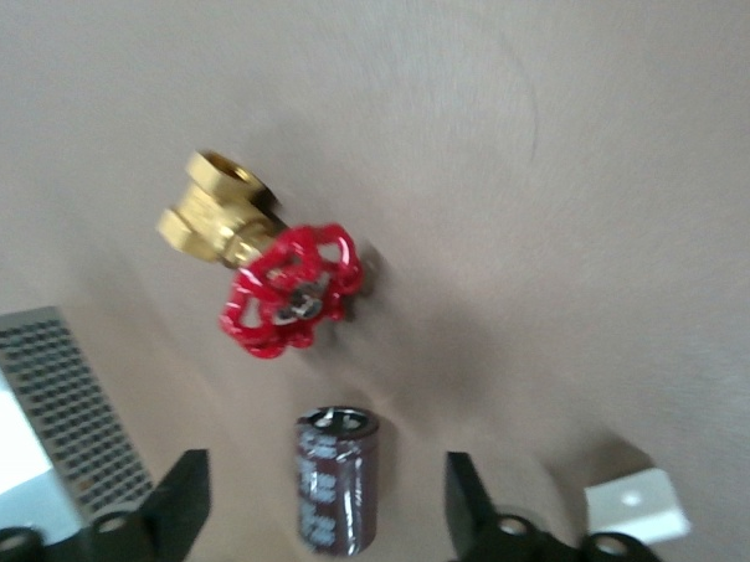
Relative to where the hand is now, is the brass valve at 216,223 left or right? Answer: Left.
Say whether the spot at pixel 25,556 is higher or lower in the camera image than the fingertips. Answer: In the camera image, the spot at pixel 25,556 appears lower than the fingertips.
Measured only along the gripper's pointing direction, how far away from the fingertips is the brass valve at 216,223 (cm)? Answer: Roughly 0.9 cm ahead of the tips.
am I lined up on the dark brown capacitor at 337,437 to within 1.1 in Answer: Yes.
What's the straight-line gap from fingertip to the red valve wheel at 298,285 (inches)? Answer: 2.8 in away.
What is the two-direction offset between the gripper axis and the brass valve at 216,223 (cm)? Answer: Move 3.8 cm to the left and 8.9 cm up.
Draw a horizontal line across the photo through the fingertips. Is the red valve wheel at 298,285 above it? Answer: Yes.
